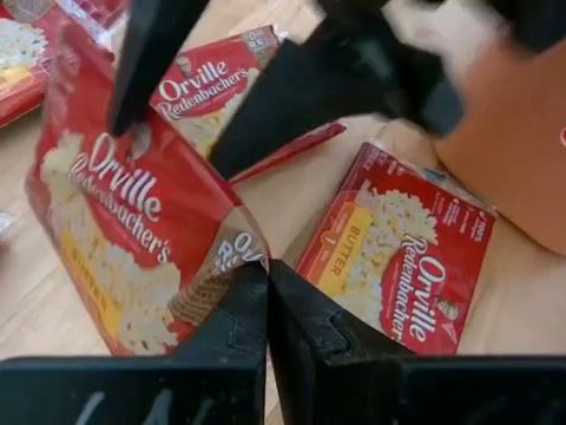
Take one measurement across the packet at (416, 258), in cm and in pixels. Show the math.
True size ≈ 10.3 cm
Endpoints: (327, 211), (473, 289)
Size in the image = sqrt((473 - 327)^2 + (289 - 211)^2) = 166 px
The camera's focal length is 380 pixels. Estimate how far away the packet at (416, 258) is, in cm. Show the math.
Depth = focal length * true size / size in the image = 380 * 10.3 / 166 = 23.6 cm
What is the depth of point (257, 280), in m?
0.09
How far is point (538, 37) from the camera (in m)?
0.09
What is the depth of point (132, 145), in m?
0.13
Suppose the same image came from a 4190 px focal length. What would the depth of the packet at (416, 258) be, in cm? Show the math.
Depth = focal length * true size / size in the image = 4190 * 10.3 / 166 = 260.0 cm
